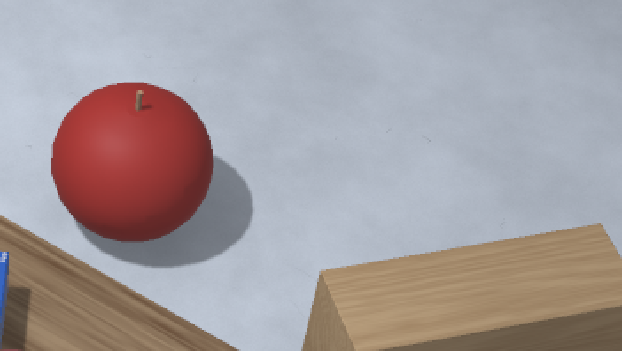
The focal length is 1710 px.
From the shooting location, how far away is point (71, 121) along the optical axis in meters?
0.762

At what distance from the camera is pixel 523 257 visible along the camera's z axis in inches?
29.20

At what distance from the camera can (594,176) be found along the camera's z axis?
0.870 m

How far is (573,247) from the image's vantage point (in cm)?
75.0

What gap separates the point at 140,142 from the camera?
748 millimetres
